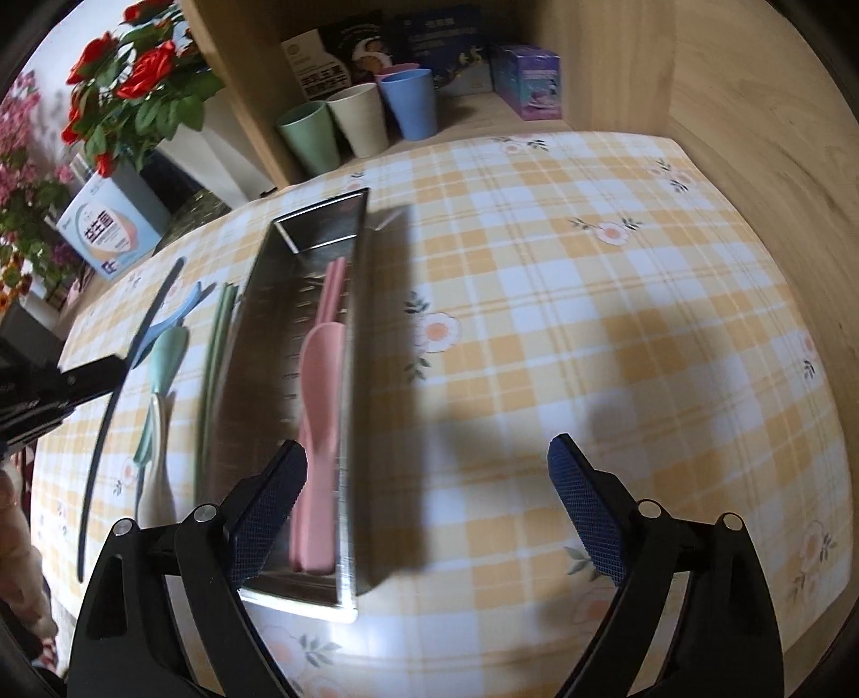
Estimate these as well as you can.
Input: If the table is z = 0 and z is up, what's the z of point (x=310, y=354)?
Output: approximately 2.5 cm
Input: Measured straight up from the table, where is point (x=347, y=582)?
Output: approximately 4.2 cm
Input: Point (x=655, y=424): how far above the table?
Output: approximately 0.0 cm
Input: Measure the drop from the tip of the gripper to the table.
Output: approximately 4.6 cm
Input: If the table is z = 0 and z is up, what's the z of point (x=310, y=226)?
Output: approximately 2.3 cm
